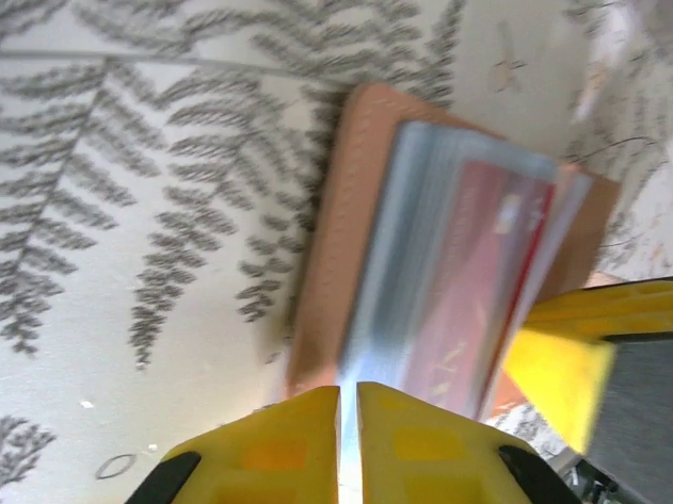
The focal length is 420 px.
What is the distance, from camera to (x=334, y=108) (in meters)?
0.085

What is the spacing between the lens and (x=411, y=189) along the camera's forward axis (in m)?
0.094

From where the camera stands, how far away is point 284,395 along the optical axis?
0.100 metres

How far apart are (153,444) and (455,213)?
8.4cm

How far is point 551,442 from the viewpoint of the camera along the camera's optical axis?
261 mm

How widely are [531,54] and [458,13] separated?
0.037 metres

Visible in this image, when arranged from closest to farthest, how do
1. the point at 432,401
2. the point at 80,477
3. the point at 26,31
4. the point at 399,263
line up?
the point at 26,31
the point at 80,477
the point at 399,263
the point at 432,401

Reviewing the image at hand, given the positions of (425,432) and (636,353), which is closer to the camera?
(425,432)

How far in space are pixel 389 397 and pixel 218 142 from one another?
0.189 ft

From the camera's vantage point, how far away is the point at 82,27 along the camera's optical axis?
0.184 ft

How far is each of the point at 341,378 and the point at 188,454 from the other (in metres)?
0.046

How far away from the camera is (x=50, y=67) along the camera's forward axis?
55 millimetres

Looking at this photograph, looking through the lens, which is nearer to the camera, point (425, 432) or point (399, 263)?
point (425, 432)

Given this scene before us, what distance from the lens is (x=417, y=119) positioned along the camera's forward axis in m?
0.092

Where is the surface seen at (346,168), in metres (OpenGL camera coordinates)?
(0.002, 0.017, -0.086)

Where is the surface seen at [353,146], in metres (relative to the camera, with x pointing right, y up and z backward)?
(0.004, 0.022, -0.085)

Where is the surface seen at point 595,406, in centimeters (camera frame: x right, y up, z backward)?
(7.3, -4.3, -11.4)

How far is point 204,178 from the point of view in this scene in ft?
0.239

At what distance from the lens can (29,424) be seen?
0.221 feet

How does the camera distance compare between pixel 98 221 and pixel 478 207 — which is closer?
pixel 98 221

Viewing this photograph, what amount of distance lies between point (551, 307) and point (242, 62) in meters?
0.136

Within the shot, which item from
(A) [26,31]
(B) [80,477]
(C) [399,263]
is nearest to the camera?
(A) [26,31]

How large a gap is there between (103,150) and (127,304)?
0.026 m
